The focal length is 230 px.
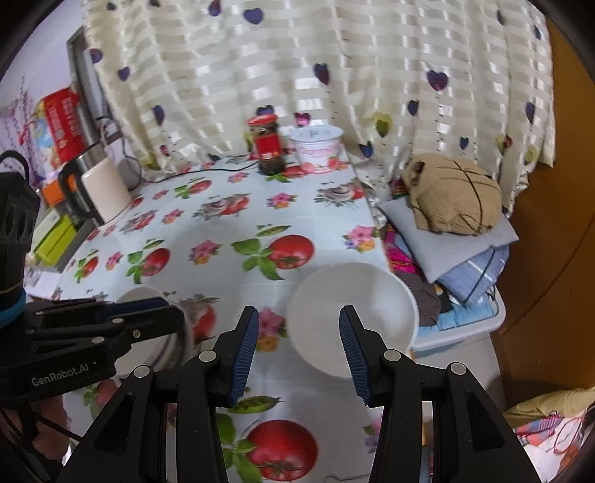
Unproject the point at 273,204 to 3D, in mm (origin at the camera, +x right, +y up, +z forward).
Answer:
(-43, 90, 413)

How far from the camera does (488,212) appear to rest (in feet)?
1.291

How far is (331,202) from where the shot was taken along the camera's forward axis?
39.5 cm

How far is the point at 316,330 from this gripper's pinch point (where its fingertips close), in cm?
7.0

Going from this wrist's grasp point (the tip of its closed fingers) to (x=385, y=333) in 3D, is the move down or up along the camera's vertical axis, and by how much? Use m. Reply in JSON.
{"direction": "down", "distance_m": 0.036}

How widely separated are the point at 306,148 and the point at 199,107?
32.7cm

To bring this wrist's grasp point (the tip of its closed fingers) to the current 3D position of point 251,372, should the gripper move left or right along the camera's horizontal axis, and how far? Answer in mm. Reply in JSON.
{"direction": "left", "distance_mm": 48}

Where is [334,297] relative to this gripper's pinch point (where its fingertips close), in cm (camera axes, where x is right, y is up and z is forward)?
(3.5, -0.6, 8.3)

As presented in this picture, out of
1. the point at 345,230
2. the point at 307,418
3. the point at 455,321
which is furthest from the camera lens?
the point at 455,321

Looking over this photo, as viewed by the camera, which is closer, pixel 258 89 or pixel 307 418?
pixel 307 418

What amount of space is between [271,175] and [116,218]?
0.457m

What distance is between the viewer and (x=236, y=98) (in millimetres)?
482

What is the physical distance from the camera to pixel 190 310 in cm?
27.4

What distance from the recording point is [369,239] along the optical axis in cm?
31.3

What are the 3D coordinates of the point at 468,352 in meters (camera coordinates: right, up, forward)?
(0.729, -0.424, 0.704)

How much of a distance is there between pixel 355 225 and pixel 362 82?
1.196 ft

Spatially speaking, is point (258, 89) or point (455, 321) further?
point (455, 321)

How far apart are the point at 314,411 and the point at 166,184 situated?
2.263 ft

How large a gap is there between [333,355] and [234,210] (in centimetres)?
33.3

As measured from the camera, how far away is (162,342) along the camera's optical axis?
6.86 inches

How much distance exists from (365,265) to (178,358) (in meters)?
0.206

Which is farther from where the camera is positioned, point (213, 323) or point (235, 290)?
point (235, 290)

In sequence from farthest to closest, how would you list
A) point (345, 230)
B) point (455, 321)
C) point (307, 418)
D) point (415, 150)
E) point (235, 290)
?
1. point (415, 150)
2. point (455, 321)
3. point (345, 230)
4. point (235, 290)
5. point (307, 418)

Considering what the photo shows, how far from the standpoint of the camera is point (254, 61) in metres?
0.390

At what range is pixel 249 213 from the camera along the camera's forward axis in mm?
405

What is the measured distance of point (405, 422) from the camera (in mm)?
44

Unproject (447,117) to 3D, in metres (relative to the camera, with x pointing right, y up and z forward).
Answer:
(0.443, 0.400, 0.477)
